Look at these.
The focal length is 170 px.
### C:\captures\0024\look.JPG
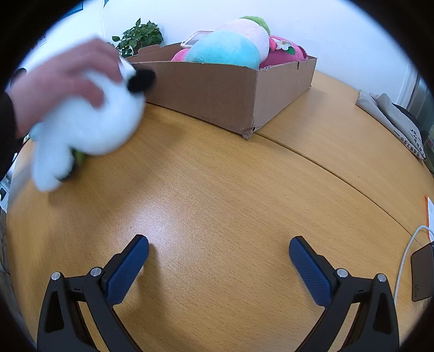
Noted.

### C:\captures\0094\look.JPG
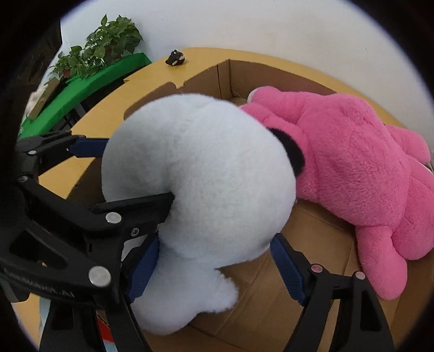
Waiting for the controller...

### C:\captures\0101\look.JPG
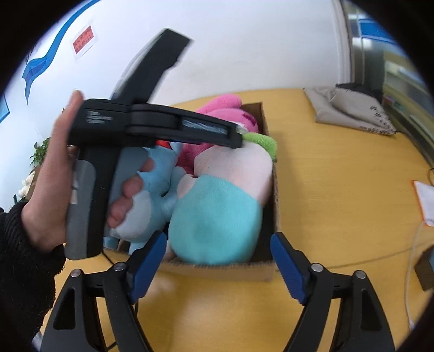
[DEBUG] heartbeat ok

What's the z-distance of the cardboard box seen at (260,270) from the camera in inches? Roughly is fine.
~5 inches

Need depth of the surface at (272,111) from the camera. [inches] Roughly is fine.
~20 inches

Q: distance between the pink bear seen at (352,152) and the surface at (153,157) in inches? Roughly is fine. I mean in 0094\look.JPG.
~6 inches

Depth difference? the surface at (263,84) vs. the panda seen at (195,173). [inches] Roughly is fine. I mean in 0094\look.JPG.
~5 inches

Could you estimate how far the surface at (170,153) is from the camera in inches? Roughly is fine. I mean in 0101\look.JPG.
~10 inches

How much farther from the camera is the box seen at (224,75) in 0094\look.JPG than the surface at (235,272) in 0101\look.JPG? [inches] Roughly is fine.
4 inches

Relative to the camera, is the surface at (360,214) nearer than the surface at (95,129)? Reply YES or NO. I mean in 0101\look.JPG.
NO

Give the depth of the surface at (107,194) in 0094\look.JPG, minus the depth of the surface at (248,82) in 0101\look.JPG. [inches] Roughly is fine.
-23 inches

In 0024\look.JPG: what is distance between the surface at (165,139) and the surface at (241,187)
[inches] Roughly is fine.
~4 inches

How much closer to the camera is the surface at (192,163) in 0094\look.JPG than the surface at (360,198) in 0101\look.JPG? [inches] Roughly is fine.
5 inches

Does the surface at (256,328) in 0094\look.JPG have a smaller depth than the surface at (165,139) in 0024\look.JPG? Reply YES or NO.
YES

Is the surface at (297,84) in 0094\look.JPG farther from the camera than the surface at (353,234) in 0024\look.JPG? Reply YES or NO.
YES

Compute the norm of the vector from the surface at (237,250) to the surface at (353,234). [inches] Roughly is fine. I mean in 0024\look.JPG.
~4 inches

